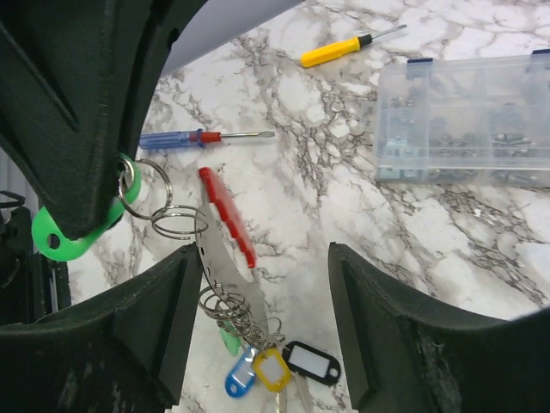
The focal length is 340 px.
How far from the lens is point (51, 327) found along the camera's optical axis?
0.194 feet

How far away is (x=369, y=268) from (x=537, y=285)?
238mm

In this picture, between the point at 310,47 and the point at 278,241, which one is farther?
the point at 310,47

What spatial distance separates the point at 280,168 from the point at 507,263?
0.238 meters

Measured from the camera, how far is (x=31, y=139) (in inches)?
4.34

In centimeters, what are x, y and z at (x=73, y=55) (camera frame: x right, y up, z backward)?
(-6.5, 4.9, -10.6)

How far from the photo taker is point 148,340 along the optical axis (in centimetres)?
8.7

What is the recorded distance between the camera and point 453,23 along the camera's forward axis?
45.0 cm

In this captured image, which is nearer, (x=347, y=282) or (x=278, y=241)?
(x=347, y=282)

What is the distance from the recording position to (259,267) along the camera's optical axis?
33.2 cm

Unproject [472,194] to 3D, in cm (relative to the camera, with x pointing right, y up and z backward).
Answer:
(18.4, 1.3, -31.6)

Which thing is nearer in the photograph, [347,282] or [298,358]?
[347,282]

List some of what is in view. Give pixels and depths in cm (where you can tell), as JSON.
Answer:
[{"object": "green tag", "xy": [64, 247], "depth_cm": 12.1}, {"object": "red-edged metal fob", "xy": [226, 216]}, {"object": "keys", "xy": [268, 367], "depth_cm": 26.0}]

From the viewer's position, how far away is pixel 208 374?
0.951ft

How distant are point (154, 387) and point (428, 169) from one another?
292 millimetres

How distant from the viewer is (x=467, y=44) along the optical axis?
0.424 metres

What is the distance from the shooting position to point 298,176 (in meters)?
0.378

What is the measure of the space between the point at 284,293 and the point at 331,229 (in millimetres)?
78
